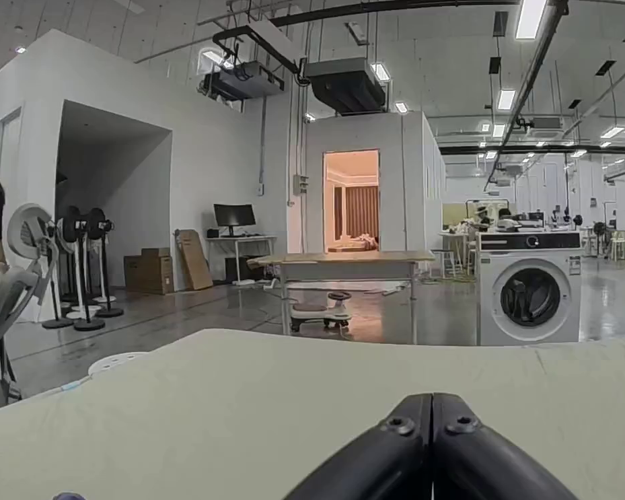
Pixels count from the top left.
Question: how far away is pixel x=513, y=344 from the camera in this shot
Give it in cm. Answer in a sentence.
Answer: From where the picture was taken, pixel x=513, y=344 is about 187.2 cm away.

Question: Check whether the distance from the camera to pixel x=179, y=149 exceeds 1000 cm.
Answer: No

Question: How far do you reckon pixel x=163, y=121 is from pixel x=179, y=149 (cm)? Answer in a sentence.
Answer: A straight line from pixel x=163, y=121 to pixel x=179, y=149 would be 52.4 cm long.

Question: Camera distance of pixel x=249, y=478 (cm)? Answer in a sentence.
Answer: The distance from the camera to pixel x=249, y=478 is 45.5 cm.

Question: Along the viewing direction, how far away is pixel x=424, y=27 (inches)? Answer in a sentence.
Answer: Pixel x=424, y=27 has a depth from the camera of 278.4 in.

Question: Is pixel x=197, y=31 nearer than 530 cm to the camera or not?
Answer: No

